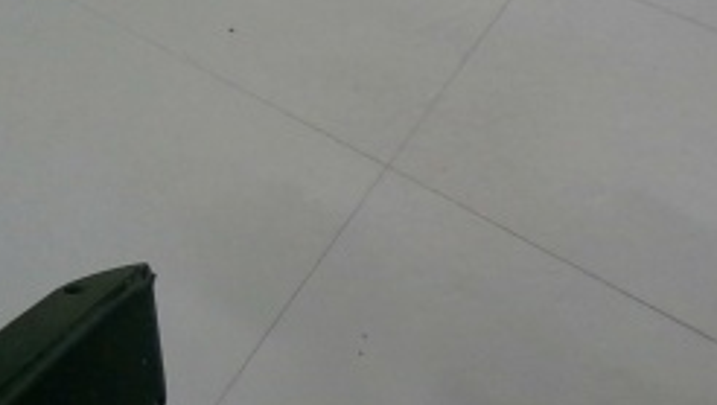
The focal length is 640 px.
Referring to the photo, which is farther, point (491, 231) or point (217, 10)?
point (217, 10)

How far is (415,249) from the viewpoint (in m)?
0.180

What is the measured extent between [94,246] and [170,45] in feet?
0.246

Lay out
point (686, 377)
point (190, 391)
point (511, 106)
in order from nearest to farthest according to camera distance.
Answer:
point (686, 377) < point (190, 391) < point (511, 106)

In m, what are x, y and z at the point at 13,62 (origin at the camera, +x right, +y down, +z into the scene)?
(-0.120, -0.048, 0.235)

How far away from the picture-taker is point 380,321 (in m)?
0.173

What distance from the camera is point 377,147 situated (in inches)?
7.75

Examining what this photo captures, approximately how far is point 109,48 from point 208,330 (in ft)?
0.366

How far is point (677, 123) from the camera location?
0.603 feet

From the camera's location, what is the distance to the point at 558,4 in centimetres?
20.9

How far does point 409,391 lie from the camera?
164 mm

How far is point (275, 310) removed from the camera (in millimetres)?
180

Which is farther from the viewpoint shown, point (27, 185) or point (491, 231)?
point (27, 185)

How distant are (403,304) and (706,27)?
0.428 feet

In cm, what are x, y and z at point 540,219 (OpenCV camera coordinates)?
(5.2, 0.5, 17.8)

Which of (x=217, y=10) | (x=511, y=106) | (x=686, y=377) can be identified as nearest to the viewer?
(x=686, y=377)

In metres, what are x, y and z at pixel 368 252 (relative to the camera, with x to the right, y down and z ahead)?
(0.003, 0.015, 0.183)

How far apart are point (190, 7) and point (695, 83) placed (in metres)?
0.170

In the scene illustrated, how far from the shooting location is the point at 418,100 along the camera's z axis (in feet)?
0.662

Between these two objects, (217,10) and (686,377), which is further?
(217,10)

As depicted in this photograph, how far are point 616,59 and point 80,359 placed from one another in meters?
0.179

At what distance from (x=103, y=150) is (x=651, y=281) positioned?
17.2cm

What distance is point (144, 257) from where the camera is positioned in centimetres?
19.3
